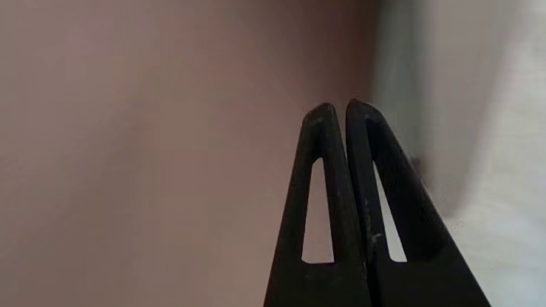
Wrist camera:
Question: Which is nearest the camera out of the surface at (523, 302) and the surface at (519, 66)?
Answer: The surface at (523, 302)

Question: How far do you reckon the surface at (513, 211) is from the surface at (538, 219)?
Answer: 0.036 m

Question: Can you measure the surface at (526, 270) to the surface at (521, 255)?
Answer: 0.021 m

